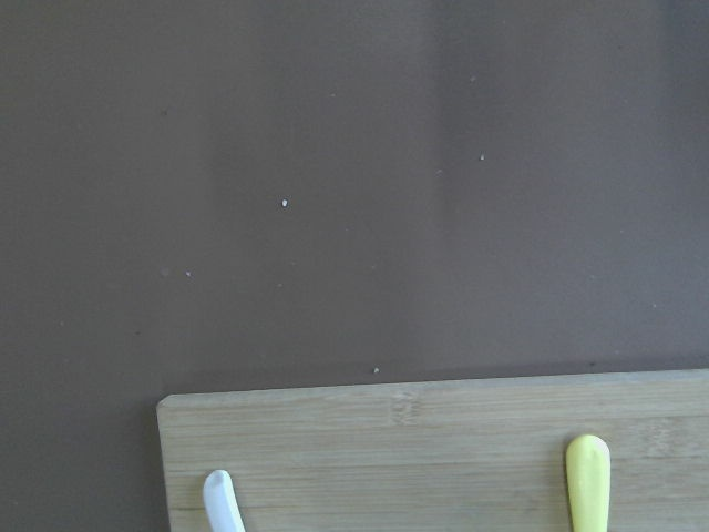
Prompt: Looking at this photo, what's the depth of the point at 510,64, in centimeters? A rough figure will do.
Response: 28

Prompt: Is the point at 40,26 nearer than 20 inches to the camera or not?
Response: Yes

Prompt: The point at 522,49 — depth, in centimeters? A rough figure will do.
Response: 28

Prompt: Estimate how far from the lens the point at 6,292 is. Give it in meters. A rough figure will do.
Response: 0.32

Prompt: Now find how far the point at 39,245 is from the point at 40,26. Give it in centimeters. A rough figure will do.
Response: 13

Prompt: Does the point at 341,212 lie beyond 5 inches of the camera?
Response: Yes

